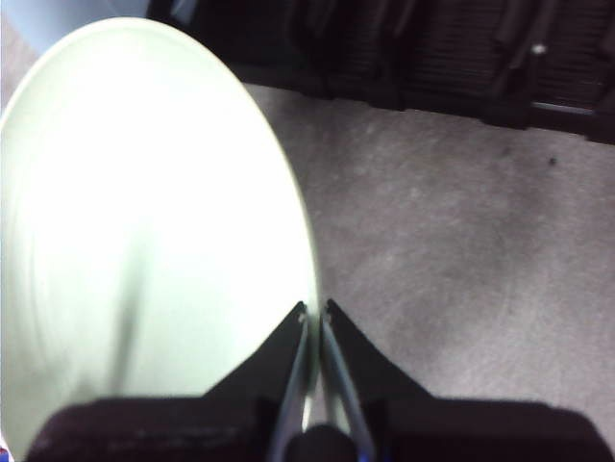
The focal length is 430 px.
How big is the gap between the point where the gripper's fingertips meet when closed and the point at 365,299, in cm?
16.2

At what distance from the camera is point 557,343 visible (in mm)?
231

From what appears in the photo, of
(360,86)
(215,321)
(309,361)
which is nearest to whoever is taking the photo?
(309,361)

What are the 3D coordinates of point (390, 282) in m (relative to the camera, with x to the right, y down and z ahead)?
(0.048, 0.034, 0.275)

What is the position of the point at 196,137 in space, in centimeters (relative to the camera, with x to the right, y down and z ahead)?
(-4.4, -3.5, 16.2)

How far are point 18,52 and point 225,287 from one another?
0.529 m

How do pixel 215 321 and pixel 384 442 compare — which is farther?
pixel 215 321

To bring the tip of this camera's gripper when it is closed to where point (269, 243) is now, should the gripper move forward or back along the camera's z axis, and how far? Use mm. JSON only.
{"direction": "forward", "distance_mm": 26}

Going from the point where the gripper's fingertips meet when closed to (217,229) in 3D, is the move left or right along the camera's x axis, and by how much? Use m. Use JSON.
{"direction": "left", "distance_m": 0.038}

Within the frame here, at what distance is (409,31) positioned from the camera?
23.9 cm

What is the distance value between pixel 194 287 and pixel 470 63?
198 millimetres

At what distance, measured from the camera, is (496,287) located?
0.247 m

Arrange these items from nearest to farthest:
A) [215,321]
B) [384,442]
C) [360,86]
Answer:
[384,442] → [215,321] → [360,86]

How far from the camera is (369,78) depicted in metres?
0.266

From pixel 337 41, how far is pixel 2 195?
0.687 ft

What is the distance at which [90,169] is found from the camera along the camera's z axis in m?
0.194

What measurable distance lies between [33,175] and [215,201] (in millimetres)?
98

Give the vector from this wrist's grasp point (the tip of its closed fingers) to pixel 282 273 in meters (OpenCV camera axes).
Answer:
(-0.012, -0.015, 0.024)

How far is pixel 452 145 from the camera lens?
26.7 cm

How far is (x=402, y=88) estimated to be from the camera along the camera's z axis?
0.851 feet

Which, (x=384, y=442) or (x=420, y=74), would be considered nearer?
(x=384, y=442)

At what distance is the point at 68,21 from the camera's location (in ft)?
0.806

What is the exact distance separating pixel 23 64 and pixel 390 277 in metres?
0.506

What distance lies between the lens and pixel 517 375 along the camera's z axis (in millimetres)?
238

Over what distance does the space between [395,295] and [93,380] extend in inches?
6.74

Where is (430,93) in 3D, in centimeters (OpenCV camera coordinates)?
(6.8, -8.0, 25.6)
